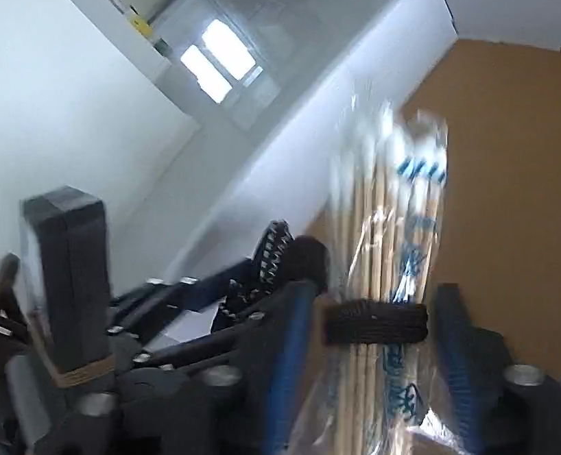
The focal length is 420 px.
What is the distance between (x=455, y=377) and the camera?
80mm

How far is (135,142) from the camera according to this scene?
2.057 meters

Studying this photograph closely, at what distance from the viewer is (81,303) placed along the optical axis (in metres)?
0.169

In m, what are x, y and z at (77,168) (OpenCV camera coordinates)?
(-1.028, -0.266, 1.932)

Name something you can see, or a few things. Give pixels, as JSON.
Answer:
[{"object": "dark hair tie", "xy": [375, 326]}]

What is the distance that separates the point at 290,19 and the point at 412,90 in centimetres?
217.0

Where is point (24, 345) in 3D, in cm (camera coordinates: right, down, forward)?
(-12.3, 5.7, 16.7)

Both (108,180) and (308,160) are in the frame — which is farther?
(108,180)

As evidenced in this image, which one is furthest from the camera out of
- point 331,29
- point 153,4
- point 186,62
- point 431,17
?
point 153,4

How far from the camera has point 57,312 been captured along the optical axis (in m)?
0.164

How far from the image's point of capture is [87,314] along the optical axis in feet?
0.564

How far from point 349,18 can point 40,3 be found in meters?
1.478

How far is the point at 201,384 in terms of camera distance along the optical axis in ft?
0.262

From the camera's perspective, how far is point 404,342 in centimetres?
11.3

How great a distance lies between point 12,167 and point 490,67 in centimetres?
204.3

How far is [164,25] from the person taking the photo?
385.4 centimetres

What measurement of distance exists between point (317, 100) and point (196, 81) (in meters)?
2.459

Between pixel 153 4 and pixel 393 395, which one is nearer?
pixel 393 395
